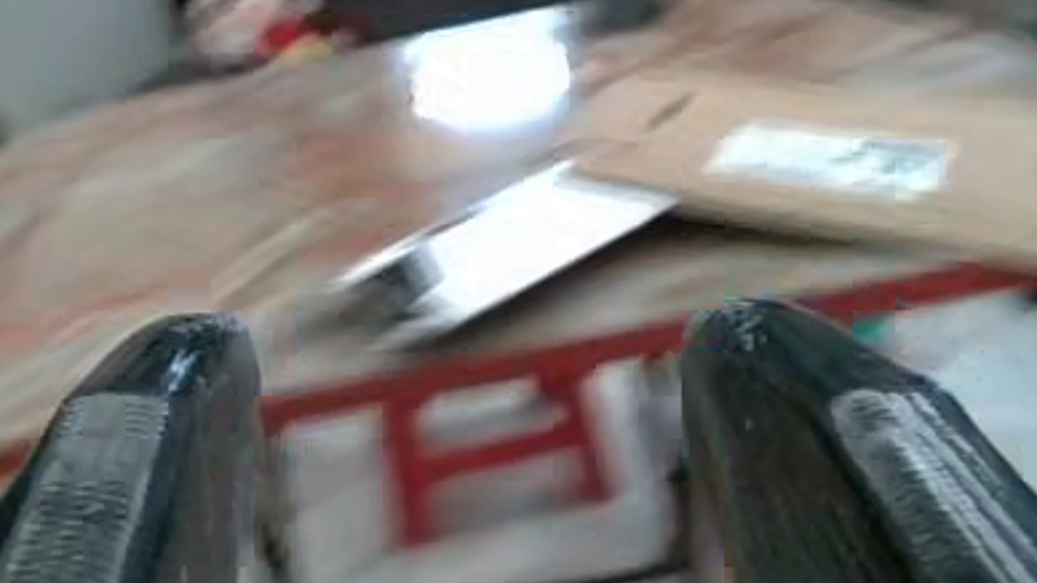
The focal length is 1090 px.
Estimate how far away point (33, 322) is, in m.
0.604
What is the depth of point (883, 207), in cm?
48.2
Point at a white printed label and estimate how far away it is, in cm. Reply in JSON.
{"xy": [776, 153], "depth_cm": 52.9}
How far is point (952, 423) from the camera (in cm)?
6.9
